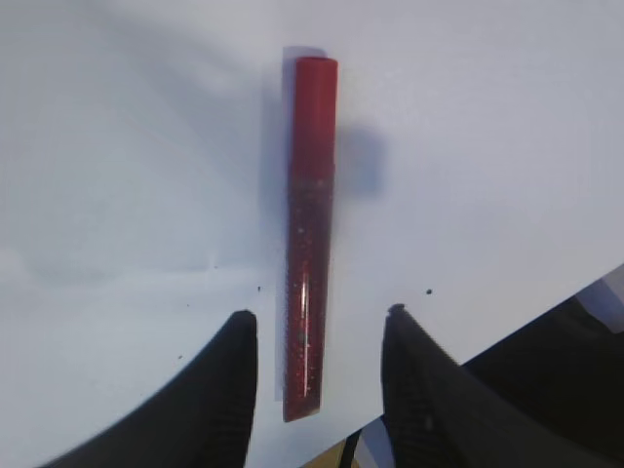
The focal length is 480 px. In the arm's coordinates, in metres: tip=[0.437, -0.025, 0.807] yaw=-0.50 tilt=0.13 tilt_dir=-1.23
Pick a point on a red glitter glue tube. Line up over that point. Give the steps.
Red glitter glue tube: at (308, 234)
Where the gripper would land: (310, 274)
Error right in the image: about 0.000 m
Error up in the image: about 0.014 m
Image right, in the arm's axes = (cos(yaw), sin(yaw)) = (cos(-0.50), sin(-0.50)) = (0.878, -0.479)
Image up, in the arm's axes = (-sin(yaw), cos(yaw)) = (0.479, 0.878)
Move = error right * image right + error up * image up = 0.000 * (0.878, -0.479) + 0.014 * (0.479, 0.878) = (0.007, 0.012) m
Goal = tip + move = (0.437, -0.025) + (0.007, 0.012) = (0.444, -0.013) m
Length of the move = sqrt(0.007^2 + 0.012^2) = 0.014 m
Already lined up (within 0.02 m)? 0.014 < 0.02, so yes
